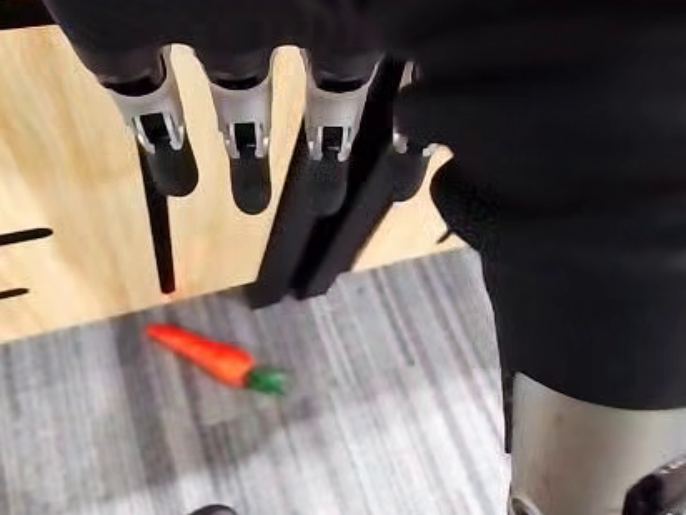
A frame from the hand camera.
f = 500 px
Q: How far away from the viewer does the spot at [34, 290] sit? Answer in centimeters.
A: About 43.7 cm.
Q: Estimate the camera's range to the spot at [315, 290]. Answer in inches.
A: 27.1 in.
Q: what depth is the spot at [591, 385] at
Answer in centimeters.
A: 7.4 cm, roughly.
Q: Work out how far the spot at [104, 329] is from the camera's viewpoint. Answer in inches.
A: Roughly 24.3 in from the viewpoint.
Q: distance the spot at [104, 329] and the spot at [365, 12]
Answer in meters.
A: Roughly 0.642 m.
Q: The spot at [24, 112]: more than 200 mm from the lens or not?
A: Yes
